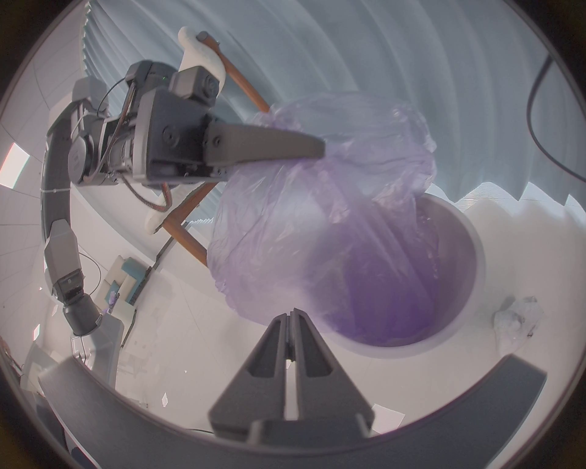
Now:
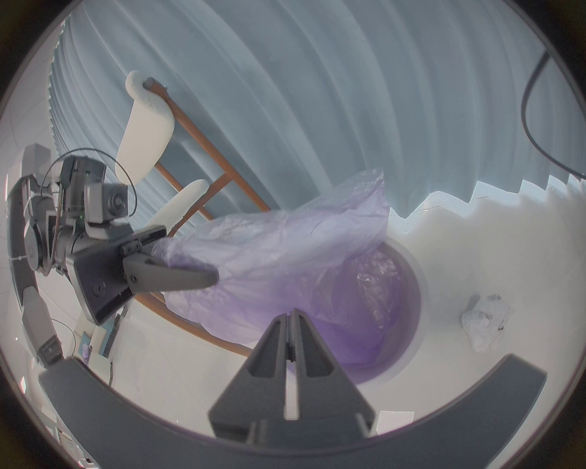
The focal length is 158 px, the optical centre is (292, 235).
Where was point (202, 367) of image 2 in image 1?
[222, 321]
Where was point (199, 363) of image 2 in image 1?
[220, 317]
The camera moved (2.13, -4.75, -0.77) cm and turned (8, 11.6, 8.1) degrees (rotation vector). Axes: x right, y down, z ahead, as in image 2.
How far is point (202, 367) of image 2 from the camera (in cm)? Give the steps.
Match in image 1: (222, 321)
Lens distortion: too large to triangulate
Depth: about 41.9 cm
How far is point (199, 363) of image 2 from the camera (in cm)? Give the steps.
Match in image 1: (220, 317)
Lens distortion: too large to triangulate
Depth: about 43.7 cm
